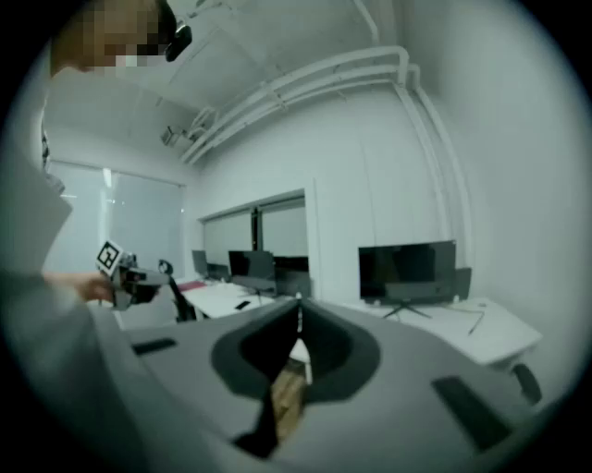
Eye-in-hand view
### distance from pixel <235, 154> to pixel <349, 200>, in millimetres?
1823 millimetres.

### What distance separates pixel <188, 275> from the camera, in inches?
80.5 inches.

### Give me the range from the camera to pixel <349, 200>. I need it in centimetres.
111.1 centimetres.

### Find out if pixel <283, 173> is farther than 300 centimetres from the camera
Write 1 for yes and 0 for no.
0

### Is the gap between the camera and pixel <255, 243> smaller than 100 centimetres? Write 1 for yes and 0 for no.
0

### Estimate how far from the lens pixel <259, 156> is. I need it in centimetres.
160.3 centimetres.

